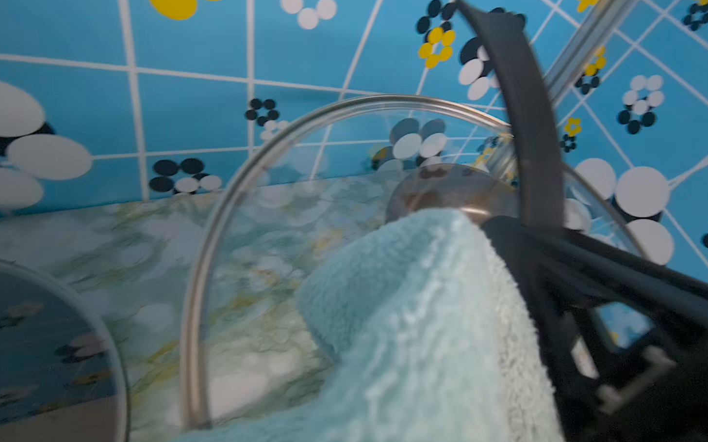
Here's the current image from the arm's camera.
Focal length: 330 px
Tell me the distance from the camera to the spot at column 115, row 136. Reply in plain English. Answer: It's 39.1cm away.
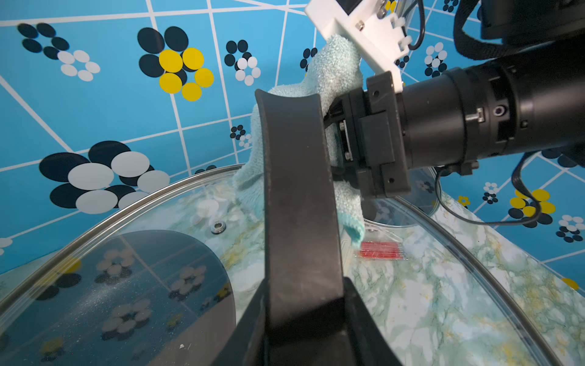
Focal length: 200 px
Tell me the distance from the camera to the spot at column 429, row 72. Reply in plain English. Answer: It's 57.7cm away.
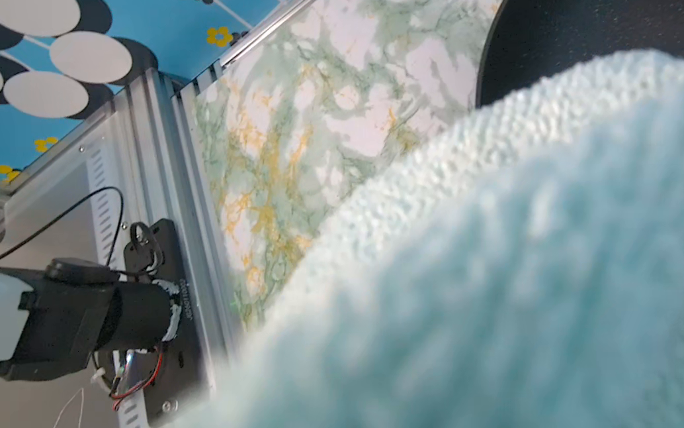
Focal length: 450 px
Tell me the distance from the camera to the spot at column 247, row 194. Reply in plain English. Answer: It's 53.0cm away.
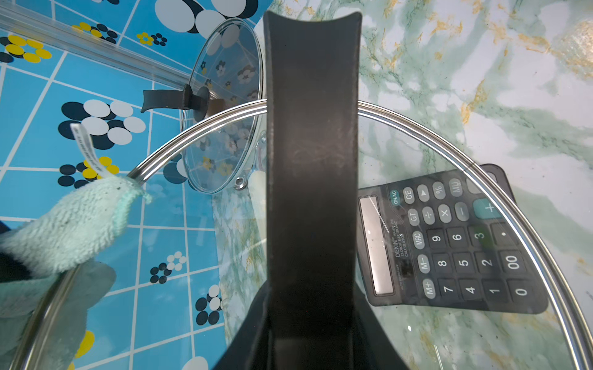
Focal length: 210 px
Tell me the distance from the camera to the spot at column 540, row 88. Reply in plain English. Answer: It's 18.1cm away.
